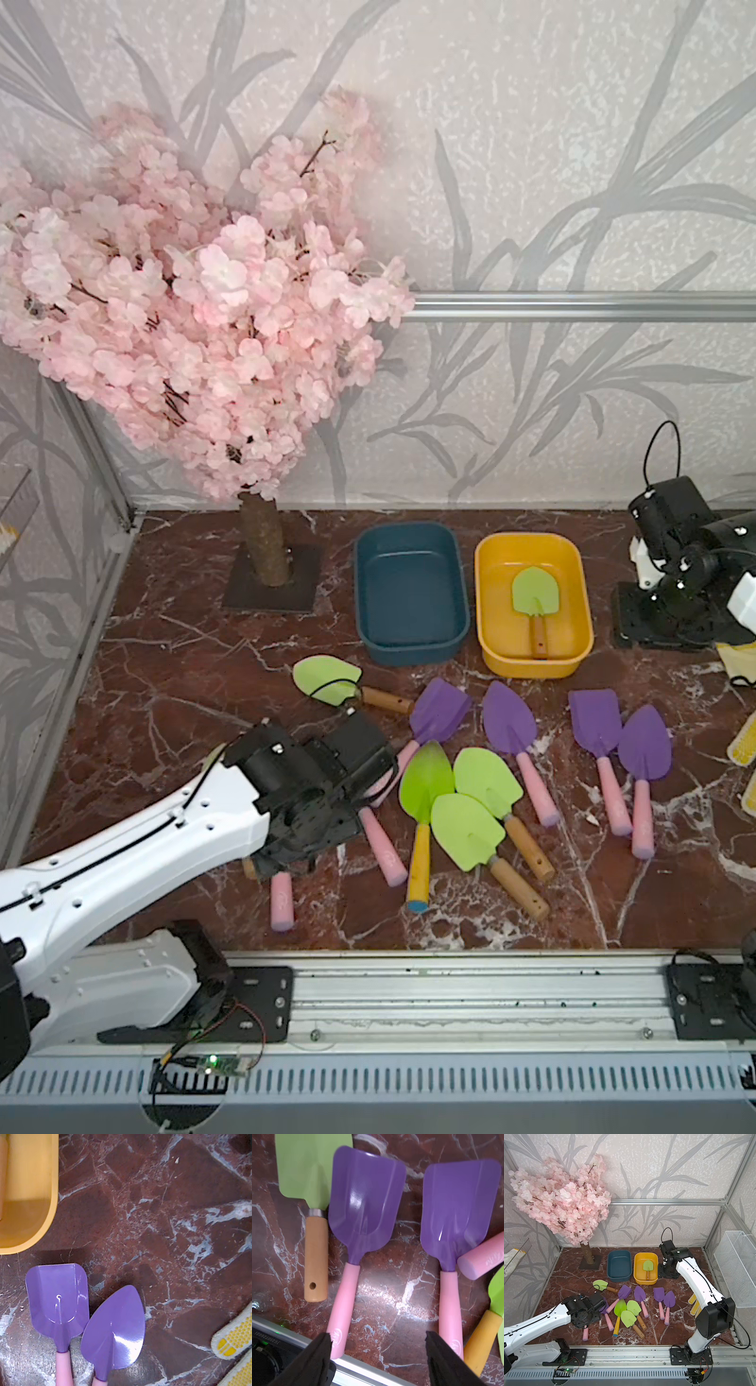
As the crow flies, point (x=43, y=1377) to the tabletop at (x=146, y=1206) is twenty-three centimetres.
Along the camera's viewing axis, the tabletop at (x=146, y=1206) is twenty-nine centimetres out.
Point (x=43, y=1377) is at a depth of twenty-eight centimetres.
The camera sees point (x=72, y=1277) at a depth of twenty-six centimetres.
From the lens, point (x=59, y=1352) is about twenty-seven centimetres away.
